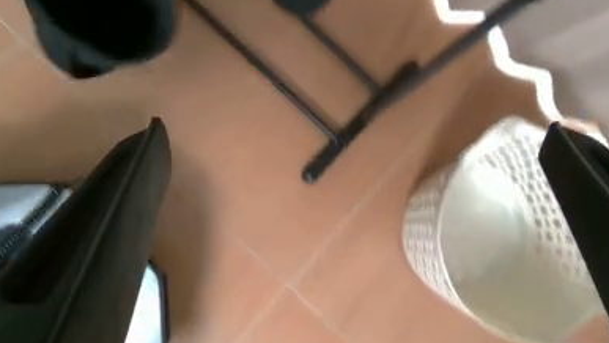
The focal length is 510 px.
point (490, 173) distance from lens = 1.3 metres
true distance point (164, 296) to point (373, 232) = 0.5 metres
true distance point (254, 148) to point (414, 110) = 0.4 metres
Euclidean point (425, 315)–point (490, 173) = 0.4 metres
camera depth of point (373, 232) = 1.2 metres
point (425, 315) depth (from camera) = 1.3 metres
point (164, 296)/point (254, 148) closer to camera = Point (164, 296)
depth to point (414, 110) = 1.3 metres
